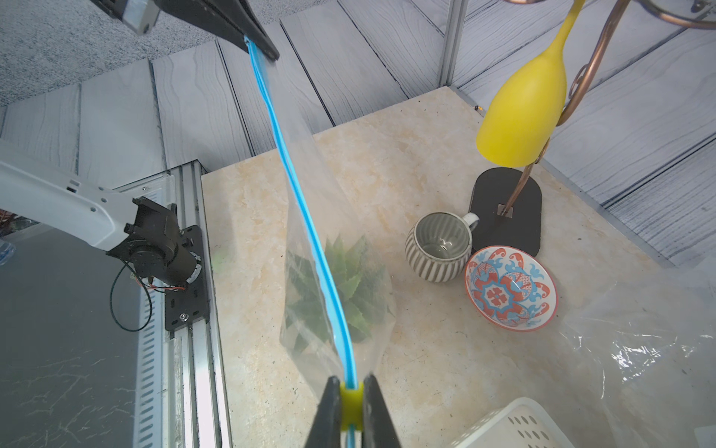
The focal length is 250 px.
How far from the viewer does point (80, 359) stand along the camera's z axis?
40.8cm

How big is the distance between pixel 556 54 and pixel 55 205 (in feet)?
1.834

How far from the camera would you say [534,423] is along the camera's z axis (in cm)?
25.4

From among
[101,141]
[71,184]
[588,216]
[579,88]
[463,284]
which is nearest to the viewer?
[579,88]

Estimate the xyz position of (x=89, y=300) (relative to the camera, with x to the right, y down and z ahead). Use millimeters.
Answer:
(-486, 105, 459)

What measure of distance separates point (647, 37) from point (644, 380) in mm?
441

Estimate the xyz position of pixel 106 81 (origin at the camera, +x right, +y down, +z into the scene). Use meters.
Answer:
(-0.466, -0.276, 0.473)

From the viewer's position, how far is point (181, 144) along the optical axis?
58.3 cm

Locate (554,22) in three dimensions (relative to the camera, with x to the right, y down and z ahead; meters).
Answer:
(0.359, -0.360, 0.448)

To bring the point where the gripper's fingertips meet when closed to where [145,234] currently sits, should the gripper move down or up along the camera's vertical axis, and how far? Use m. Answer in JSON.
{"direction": "up", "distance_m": 0.056}

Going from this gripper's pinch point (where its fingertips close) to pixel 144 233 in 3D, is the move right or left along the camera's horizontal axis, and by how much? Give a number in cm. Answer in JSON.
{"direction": "left", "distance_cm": 28.4}

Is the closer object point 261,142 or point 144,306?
point 144,306

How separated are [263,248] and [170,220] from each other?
0.152 m

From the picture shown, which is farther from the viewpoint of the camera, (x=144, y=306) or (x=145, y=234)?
(x=144, y=306)

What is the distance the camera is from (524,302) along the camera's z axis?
356 millimetres

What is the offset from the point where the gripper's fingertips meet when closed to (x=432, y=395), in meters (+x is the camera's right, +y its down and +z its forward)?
(0.105, 0.146, 0.243)

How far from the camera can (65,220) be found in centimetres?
29.5

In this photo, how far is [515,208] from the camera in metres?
0.448

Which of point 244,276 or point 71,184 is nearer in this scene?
point 71,184

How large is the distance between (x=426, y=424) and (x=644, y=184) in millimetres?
494

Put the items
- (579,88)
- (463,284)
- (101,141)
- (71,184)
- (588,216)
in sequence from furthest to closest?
1. (101,141)
2. (588,216)
3. (463,284)
4. (71,184)
5. (579,88)

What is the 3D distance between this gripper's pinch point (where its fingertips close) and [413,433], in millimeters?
298

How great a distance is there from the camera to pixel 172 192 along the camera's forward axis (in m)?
0.570

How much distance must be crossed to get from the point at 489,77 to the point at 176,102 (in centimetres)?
70.6

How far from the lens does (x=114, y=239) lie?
0.326m

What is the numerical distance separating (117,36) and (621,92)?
0.851 metres

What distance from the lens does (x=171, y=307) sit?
16.87 inches
